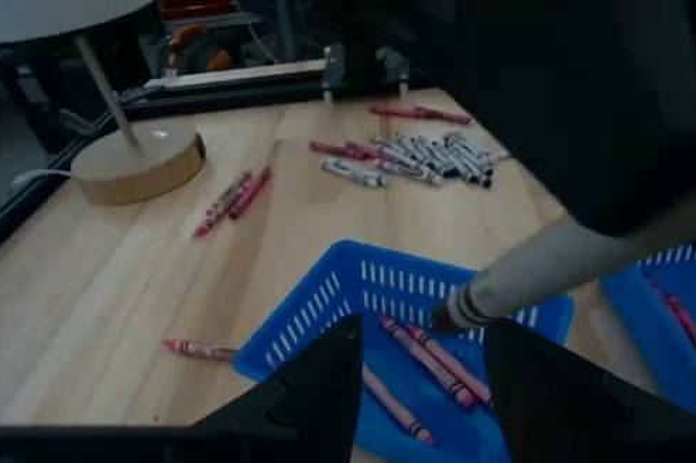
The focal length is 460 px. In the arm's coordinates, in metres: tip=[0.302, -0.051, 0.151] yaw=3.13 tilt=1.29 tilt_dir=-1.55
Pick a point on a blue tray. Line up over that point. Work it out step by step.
Blue tray: at (366, 280)
Spot straight below the gripper: (431, 337)
Gap right in the image: about -0.038 m
Gap up in the image: about 0.165 m
Image right, in the arm's axes = (cos(yaw), sin(yaw)) = (cos(3.13), sin(3.13)) = (-1.000, 0.012)
Image up, in the arm's axes = (-sin(yaw), cos(yaw)) = (-0.012, -1.000)
Move = gap right * image right + gap up * image up = -0.038 * (-1.000, 0.012) + 0.165 * (-0.012, -1.000) = (0.036, -0.165) m
Target = tip + move = (0.302, -0.051) + (0.036, -0.165) = (0.338, -0.216) m
Length of the move = sqrt(0.036^2 + (-0.165)^2) = 0.169 m
Lined up before the move (within 0.02 m)? 0.169 >= 0.02, so no
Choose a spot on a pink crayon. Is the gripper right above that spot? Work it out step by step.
Pink crayon: at (451, 383)
Spot straight below the gripper: (431, 337)
Gap right in the image: about 0.012 m
Gap up in the image: about 0.096 m, after correcting for the viewing angle (in raw pixels, the point is below the landing spot)
Image right, in the arm's axes = (cos(yaw), sin(yaw)) = (cos(3.13), sin(3.13)) = (-1.000, 0.012)
Image up, in the arm's axes = (-sin(yaw), cos(yaw)) = (-0.012, -1.000)
Move = gap right * image right + gap up * image up = 0.012 * (-1.000, 0.012) + 0.096 * (-0.012, -1.000) = (-0.013, -0.096) m
Target = tip + move = (0.302, -0.051) + (-0.013, -0.096) = (0.289, -0.147) m
Length of the move = sqrt((-0.013)^2 + (-0.096)^2) = 0.097 m
Lined up (within 0.02 m)? 0.097 >= 0.02, so no
